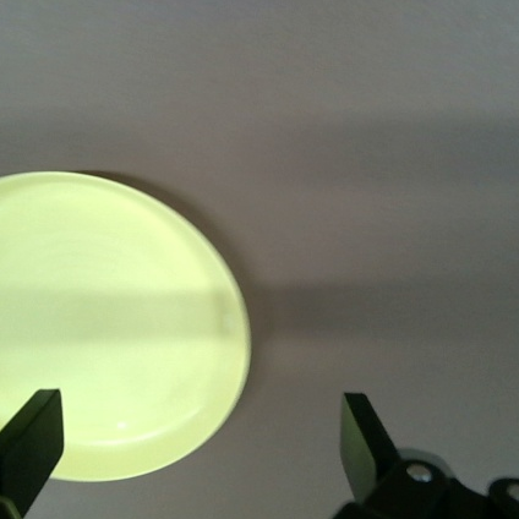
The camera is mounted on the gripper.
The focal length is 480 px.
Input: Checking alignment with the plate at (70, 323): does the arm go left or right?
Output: Left.
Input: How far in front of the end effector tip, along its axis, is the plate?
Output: Approx. 9.8 cm.
